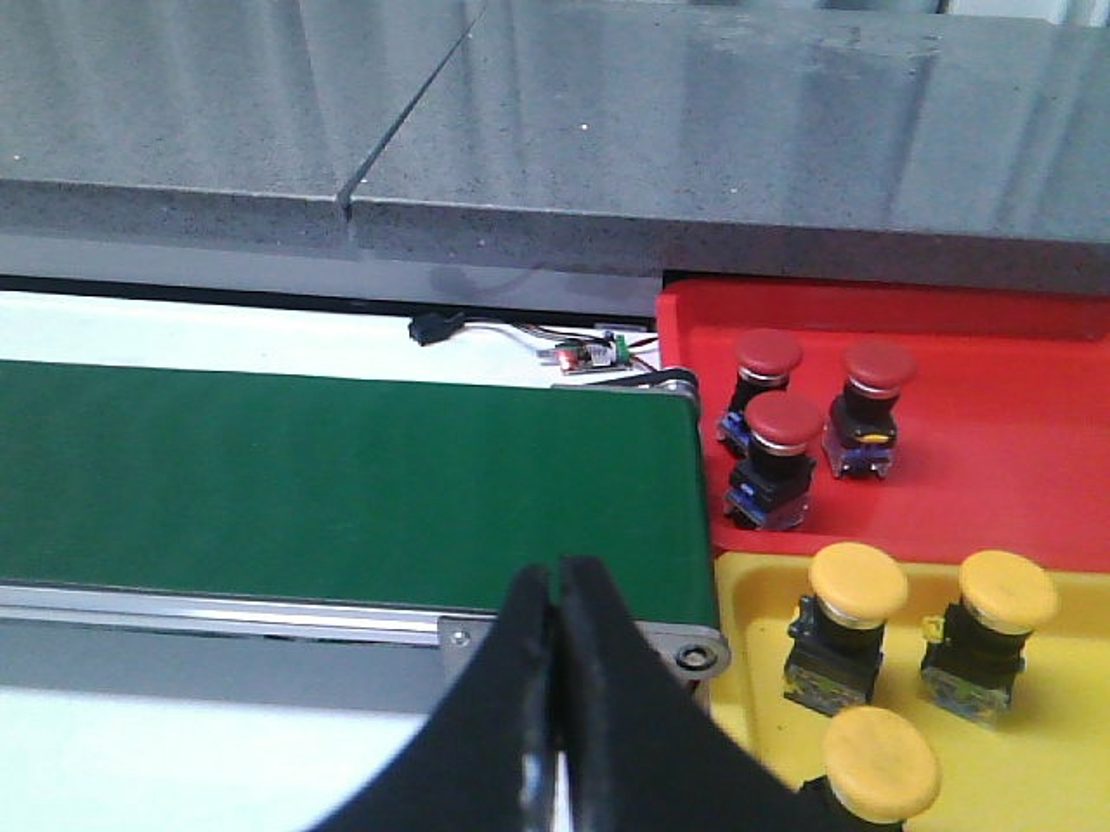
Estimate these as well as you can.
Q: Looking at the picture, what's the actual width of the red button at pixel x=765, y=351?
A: 3.5 centimetres
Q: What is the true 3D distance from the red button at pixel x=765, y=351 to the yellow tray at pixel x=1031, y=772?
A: 22.5 centimetres
